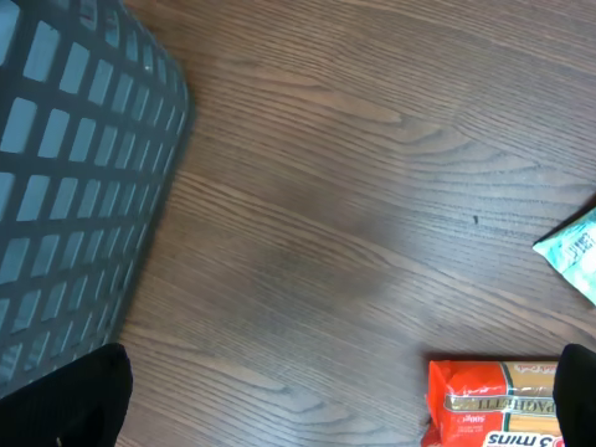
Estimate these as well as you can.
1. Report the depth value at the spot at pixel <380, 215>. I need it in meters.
0.377 meters
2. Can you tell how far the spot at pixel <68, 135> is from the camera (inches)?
9.6 inches
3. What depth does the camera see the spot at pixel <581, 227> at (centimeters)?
32.3 centimeters
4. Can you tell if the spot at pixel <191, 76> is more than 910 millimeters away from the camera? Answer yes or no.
No
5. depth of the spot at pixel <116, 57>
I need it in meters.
0.258 meters
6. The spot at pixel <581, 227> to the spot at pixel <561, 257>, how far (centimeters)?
3.0 centimeters
